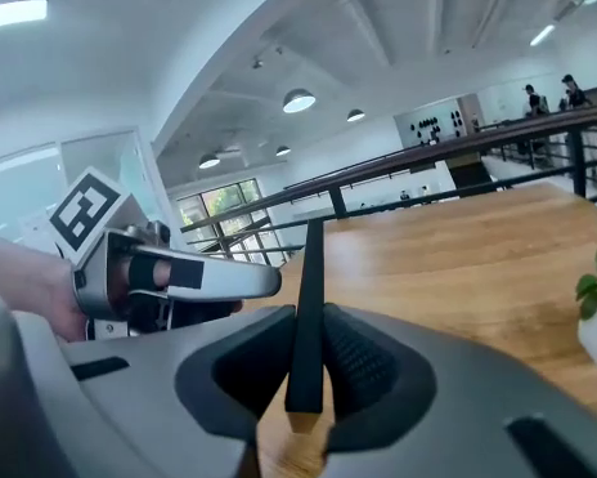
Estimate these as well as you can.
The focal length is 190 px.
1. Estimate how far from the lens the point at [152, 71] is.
1.49 meters.
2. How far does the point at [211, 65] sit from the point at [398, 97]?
5.35 meters.
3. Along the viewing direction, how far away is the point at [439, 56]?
2.78 meters.
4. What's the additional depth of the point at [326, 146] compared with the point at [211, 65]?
4.65 meters.
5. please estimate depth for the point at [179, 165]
4.06 meters.
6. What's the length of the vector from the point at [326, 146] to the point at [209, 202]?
4.04 meters.
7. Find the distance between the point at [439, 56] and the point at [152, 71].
5.96 meters.
